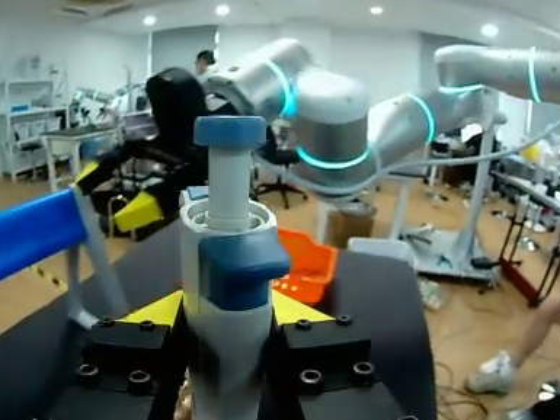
[INFO] pixel 109,58 to pixel 108,105 depth separation: 224 cm
[INFO] shallower of pixel 303,141 and pixel 67,38: Pixel 303,141
[INFO] Euclidean pixel 67,38–pixel 109,58: 109 cm
[INFO] straight-line distance pixel 424,208 to pixel 303,141: 356 cm
[INFO] estimated depth of pixel 424,208: 351 cm
[INFO] pixel 57,5 camera depth: 282 cm
[INFO] pixel 10,339 distance to camera: 34 cm
